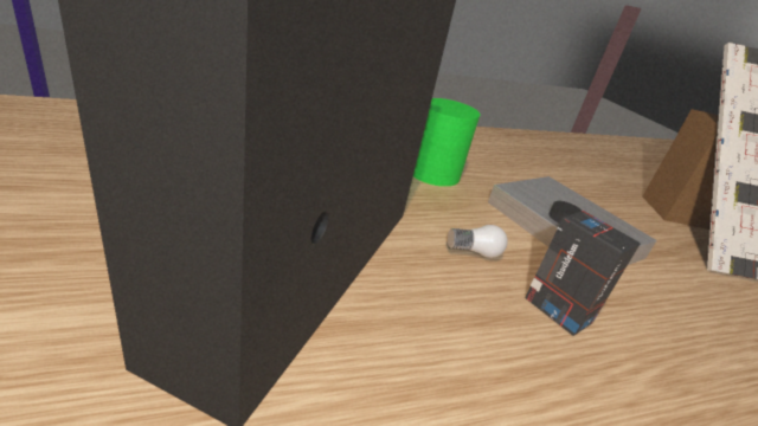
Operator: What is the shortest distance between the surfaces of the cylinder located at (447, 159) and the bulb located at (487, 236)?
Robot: Around 9 centimetres.
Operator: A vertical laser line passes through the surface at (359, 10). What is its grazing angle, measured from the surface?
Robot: Around 0°.
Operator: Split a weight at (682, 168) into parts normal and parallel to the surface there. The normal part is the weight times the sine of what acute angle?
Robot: Around 0°.
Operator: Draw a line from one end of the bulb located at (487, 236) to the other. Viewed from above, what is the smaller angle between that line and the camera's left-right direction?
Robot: Around 7°.
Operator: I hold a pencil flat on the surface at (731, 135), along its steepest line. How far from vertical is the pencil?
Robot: Around 40°.
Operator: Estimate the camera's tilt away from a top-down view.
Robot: Around 59°.
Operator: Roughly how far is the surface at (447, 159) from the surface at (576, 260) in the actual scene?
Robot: Around 16 centimetres.
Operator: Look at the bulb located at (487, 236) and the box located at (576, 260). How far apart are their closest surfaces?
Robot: Around 3 centimetres.
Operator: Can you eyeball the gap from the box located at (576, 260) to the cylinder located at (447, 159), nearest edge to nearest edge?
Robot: Around 13 centimetres.
